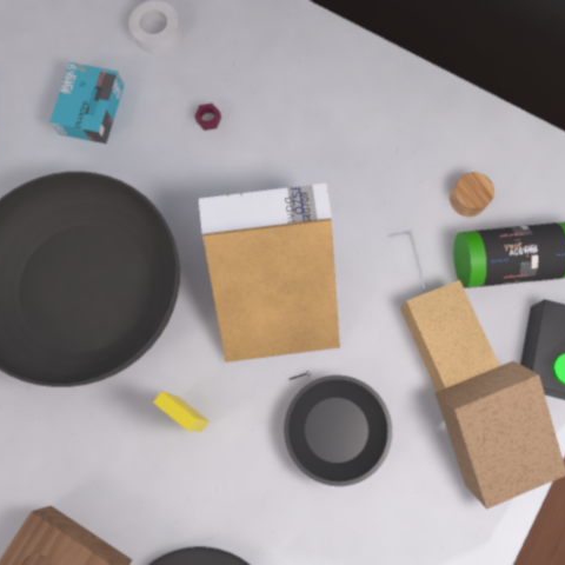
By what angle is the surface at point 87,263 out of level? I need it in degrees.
0°.
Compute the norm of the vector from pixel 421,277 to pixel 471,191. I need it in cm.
10 cm.
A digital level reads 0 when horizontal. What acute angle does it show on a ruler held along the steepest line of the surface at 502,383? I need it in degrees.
65°.
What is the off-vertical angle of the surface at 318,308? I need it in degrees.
46°.
